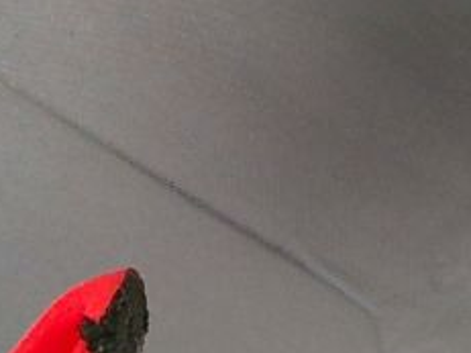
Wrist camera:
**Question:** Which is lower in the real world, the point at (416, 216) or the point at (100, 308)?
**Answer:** The point at (416, 216).

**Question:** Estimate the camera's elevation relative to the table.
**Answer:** About 22.3 cm.

